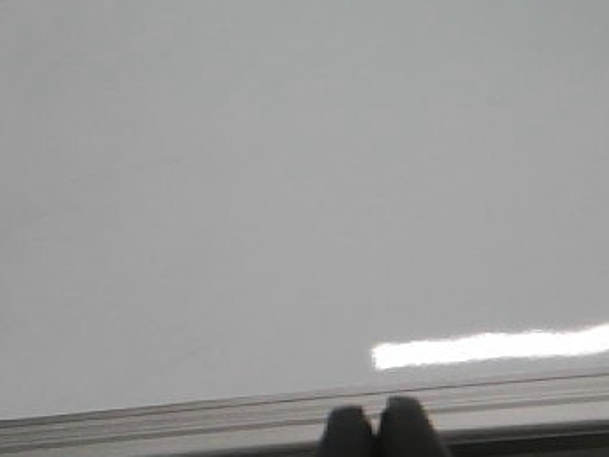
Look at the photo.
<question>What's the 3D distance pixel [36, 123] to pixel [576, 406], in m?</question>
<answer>A string stretched from pixel [36, 123] to pixel [576, 406] would measure 0.220m.</answer>
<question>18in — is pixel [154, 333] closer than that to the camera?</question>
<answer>yes</answer>
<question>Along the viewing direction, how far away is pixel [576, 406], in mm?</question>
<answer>The depth of pixel [576, 406] is 283mm.</answer>
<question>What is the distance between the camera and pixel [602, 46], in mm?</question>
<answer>In camera coordinates, pixel [602, 46] has a depth of 299mm.</answer>
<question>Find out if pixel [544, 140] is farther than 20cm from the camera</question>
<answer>yes</answer>
